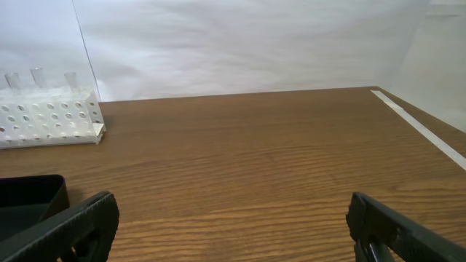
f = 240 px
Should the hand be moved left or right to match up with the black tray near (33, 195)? Left
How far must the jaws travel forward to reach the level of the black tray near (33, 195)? Around 12.4 cm
